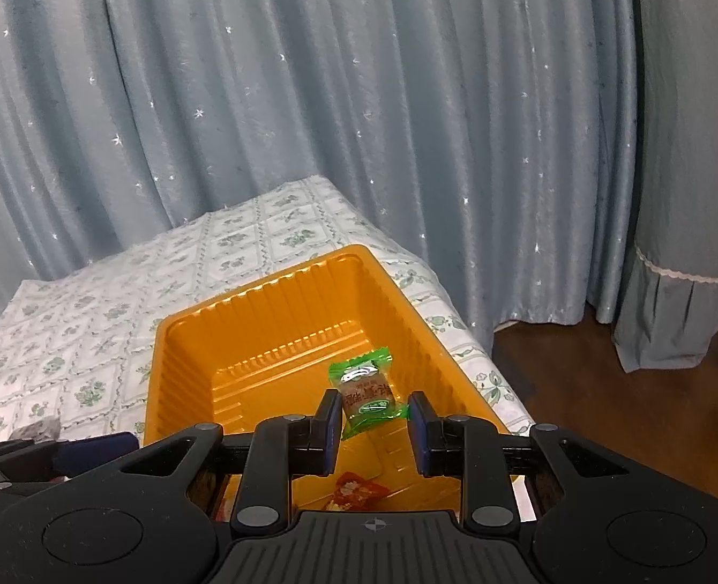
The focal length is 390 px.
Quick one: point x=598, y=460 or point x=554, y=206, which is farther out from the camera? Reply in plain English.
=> Comparing how far point x=554, y=206 and point x=598, y=460 are from the camera, the farther is point x=554, y=206.
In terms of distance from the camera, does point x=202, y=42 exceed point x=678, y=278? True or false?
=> false
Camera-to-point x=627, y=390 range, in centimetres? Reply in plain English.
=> The depth of point x=627, y=390 is 104.2 centimetres.
